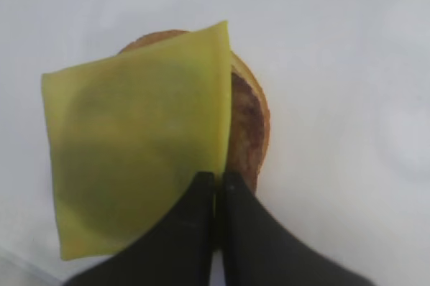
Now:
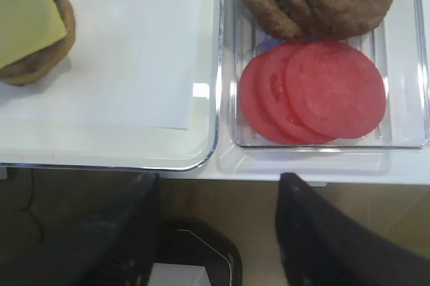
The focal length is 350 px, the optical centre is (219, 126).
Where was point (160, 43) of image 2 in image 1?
[417, 242]
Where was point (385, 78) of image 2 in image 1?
out of view
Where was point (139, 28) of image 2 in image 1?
[383, 197]
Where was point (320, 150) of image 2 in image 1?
out of view
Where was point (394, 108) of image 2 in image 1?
out of view
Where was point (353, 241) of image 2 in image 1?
on the gripper
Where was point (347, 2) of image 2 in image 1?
out of view
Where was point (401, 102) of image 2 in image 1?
out of view
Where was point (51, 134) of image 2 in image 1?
out of view
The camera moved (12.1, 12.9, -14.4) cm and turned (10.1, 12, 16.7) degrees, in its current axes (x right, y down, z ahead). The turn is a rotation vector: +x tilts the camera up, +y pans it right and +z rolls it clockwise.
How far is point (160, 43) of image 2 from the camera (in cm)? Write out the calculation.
In image 1: (417, 242)
Lens distortion: small
With the camera's turn undone = (417, 242) rotated by (-10.1, -12, -16.7) degrees = (370, 248)
Disparity in x = 370 − 160 = 210 px
Pixels from centre = 370 − 219 = 151 px
Depth = (focal length × move right − pixels from centre × move ahead) / disparity = (350 × 12.1 − 151 × (-14.4)) / 210 = (4235 − (-2174.4)) / 210 = 6409.4 / 210 = 30.5 cm
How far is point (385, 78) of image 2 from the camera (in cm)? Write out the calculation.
In image 1: out of view, so can't triangulate
Estimated depth ≈ 28.7 cm
